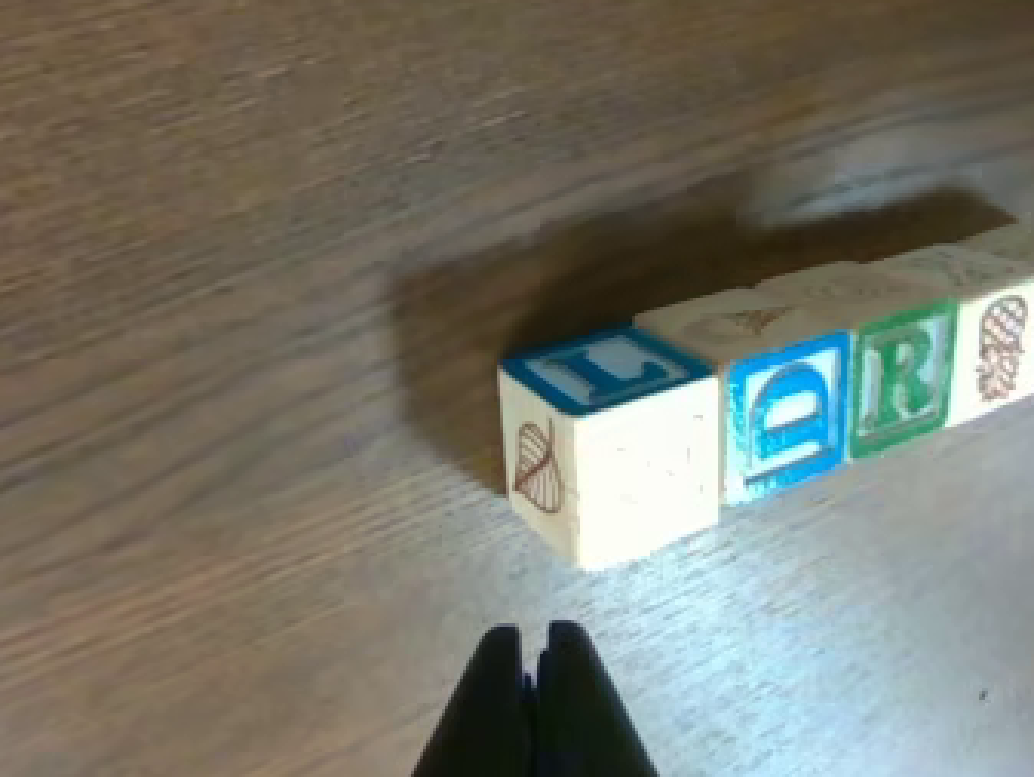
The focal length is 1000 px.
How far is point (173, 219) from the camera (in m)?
0.152
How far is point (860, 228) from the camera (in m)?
0.224
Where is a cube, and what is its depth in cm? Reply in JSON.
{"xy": [605, 397], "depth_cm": 16.9}
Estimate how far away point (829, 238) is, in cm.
22.0
